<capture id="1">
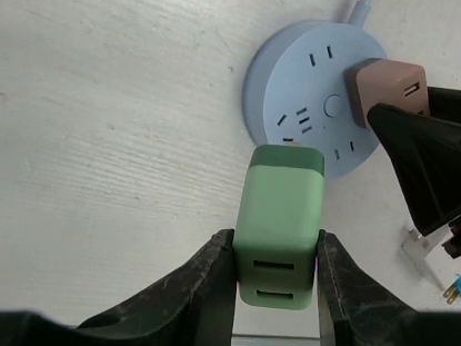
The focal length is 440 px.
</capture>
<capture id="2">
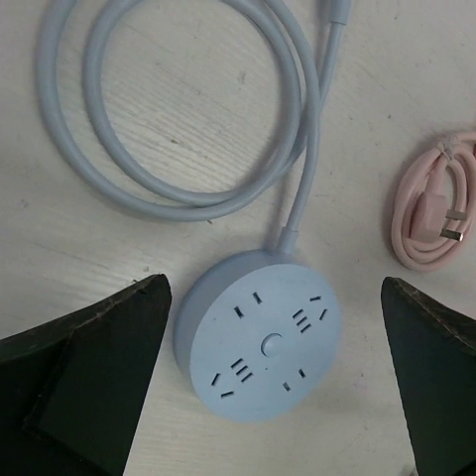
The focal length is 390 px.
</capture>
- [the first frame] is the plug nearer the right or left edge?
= right
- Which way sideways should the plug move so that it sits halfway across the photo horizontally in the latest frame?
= left
